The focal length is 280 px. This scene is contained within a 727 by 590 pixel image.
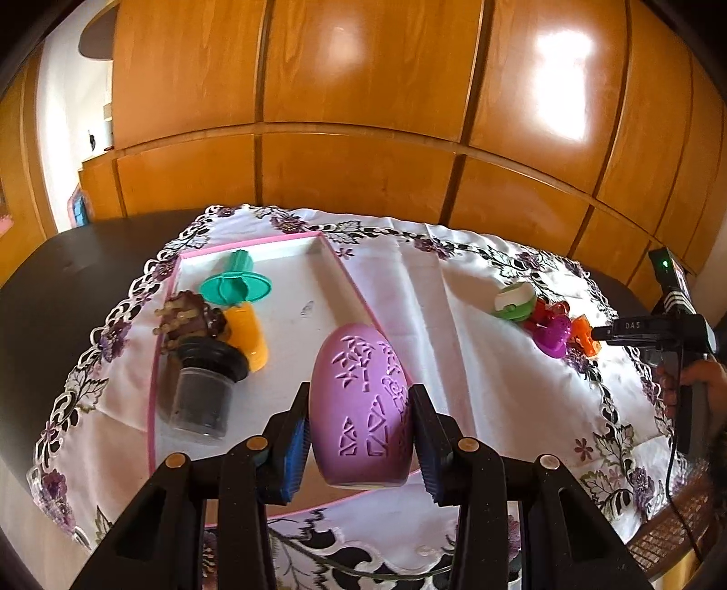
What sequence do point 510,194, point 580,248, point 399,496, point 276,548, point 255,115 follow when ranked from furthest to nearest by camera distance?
1. point 580,248
2. point 510,194
3. point 255,115
4. point 399,496
5. point 276,548

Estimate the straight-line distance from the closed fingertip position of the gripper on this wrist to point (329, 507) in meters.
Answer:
0.092

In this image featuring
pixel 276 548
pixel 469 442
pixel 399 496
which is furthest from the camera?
pixel 399 496

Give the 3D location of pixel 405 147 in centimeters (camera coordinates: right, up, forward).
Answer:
(8.0, 31.1, 44.1)

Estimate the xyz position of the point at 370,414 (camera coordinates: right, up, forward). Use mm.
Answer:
(3, -32, 88)

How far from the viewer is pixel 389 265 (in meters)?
0.363

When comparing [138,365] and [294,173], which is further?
[294,173]

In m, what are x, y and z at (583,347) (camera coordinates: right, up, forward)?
(0.316, -0.043, 0.305)

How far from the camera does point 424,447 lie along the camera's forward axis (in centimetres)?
8.1

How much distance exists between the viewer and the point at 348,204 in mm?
519

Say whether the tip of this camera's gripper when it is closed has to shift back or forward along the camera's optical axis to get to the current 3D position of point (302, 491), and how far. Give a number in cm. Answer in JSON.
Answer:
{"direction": "forward", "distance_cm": 2.4}

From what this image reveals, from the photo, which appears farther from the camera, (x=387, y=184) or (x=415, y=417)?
(x=387, y=184)

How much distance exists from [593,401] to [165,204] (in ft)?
2.743

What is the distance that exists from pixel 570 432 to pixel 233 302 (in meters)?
0.374

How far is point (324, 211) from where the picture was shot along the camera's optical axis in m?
0.527

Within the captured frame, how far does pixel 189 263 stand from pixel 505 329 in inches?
15.67

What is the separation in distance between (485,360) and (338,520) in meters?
0.208

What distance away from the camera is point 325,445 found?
0.085 meters

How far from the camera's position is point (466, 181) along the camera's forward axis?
48.2cm

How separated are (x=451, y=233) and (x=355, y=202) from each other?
195mm

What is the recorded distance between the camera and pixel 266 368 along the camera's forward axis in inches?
8.74

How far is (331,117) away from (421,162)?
187mm

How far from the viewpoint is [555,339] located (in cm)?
28.6

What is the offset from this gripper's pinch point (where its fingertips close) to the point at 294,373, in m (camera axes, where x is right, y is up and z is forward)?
(-0.055, -0.012, 0.093)

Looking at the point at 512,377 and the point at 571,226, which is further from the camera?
the point at 571,226

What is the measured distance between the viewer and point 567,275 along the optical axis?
0.454 meters

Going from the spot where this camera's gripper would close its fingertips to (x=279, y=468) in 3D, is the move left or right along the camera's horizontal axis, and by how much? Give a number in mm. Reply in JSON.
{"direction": "left", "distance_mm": 22}
